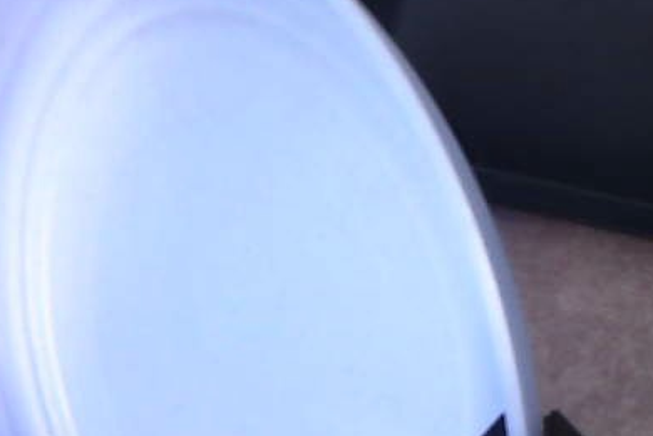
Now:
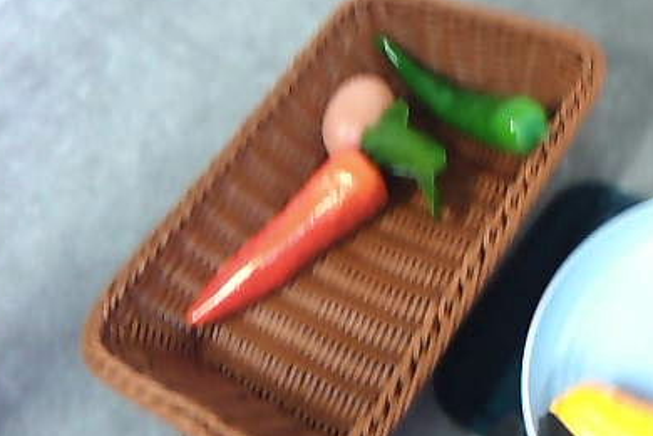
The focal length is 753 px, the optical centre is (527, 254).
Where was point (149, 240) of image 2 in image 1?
out of view
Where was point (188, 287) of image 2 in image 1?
out of view
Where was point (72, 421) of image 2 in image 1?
out of view
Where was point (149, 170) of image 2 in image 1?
out of view
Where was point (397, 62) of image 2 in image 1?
out of view
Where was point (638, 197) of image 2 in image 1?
out of view
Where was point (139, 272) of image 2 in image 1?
out of view
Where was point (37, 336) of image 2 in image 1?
out of view
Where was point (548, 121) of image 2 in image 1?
out of view
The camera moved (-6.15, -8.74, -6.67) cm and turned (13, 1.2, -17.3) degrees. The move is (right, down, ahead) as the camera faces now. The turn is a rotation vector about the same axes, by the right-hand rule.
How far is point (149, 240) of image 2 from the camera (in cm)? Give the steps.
Match in image 1: out of view, so can't triangulate
Depth: about 43.0 cm
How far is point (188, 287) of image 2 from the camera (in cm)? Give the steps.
Match in image 1: out of view, so can't triangulate
Depth: about 44.6 cm
